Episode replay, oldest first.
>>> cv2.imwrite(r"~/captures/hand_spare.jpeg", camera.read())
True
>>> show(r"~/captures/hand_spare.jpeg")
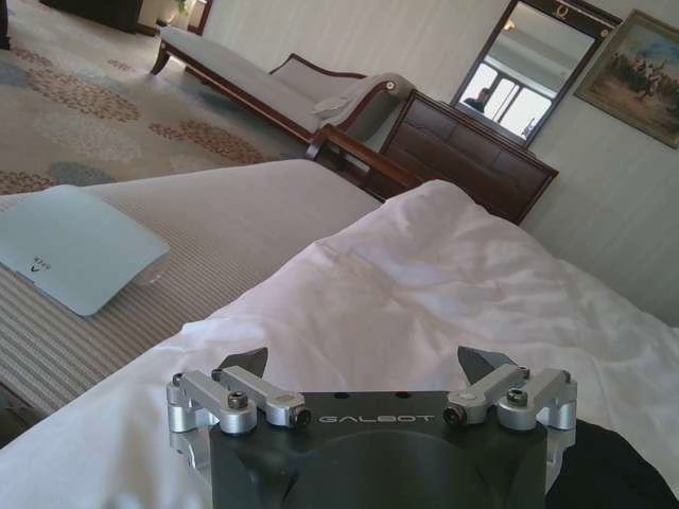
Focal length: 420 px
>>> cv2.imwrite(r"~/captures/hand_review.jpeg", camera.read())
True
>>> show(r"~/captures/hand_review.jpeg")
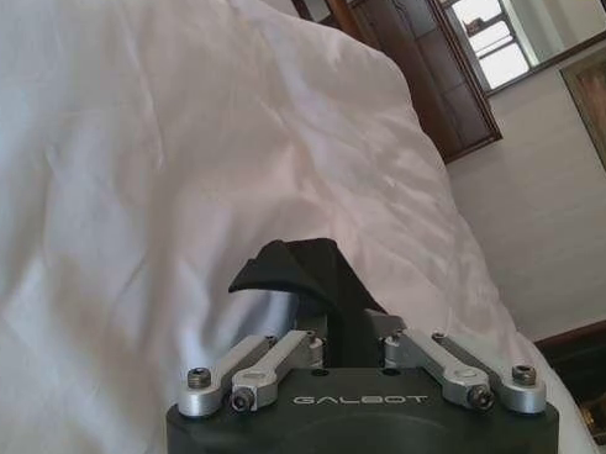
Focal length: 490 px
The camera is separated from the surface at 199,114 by 0.29 m.
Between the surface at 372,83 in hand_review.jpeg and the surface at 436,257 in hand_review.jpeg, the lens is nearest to the surface at 436,257 in hand_review.jpeg.
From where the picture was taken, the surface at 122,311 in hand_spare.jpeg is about 0.54 m away.
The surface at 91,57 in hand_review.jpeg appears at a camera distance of 0.21 m.
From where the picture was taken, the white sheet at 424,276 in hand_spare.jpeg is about 0.70 m away.
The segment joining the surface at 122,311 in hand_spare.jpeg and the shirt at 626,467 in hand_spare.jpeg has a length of 0.63 m.
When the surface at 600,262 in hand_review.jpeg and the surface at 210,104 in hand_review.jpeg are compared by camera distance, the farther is the surface at 600,262 in hand_review.jpeg.
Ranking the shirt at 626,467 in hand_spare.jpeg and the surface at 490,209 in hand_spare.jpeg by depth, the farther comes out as the surface at 490,209 in hand_spare.jpeg.
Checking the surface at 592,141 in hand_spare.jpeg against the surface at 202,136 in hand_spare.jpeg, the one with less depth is the surface at 202,136 in hand_spare.jpeg.
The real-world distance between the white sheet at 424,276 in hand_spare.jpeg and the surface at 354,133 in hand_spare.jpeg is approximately 2.59 m.
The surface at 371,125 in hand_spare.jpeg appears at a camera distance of 3.21 m.
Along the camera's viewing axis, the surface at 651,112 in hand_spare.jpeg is 2.93 m out.
